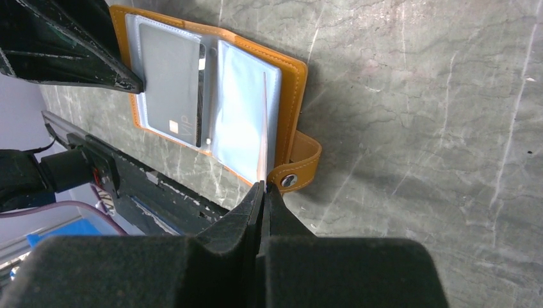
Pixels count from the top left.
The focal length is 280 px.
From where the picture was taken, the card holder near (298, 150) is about 6.8 in away.
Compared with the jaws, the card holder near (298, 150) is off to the right.
